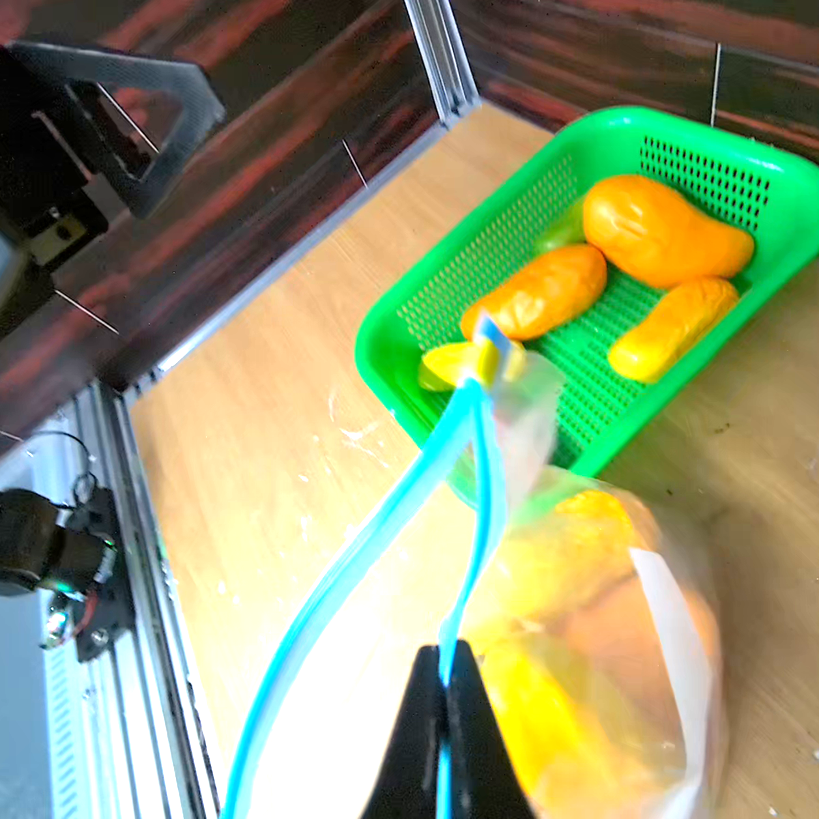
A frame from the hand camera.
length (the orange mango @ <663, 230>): 14.6 cm
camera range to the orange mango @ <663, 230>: 40.9 cm
